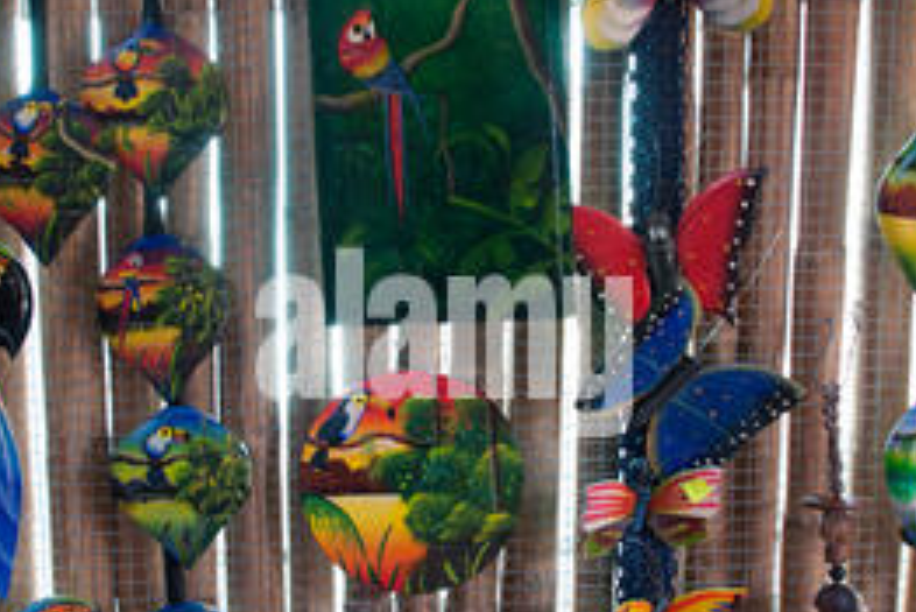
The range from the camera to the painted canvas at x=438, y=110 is 138.9 centimetres.
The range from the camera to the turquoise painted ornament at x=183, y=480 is 139.2 centimetres.
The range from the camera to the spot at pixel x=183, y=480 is 139.2 centimetres.
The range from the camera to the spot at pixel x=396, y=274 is 141.3 centimetres.
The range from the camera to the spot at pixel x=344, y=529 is 141.0 centimetres.
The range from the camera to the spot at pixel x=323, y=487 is 140.8 centimetres.
